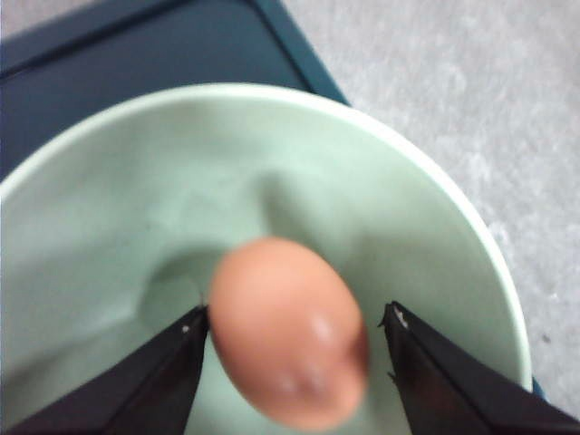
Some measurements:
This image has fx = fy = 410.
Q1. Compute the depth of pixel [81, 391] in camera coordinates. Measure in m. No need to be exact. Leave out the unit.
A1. 0.08

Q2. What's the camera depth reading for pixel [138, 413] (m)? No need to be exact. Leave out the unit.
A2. 0.08

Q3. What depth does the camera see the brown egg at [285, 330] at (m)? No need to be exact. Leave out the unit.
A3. 0.11

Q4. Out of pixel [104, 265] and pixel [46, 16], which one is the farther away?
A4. pixel [46, 16]

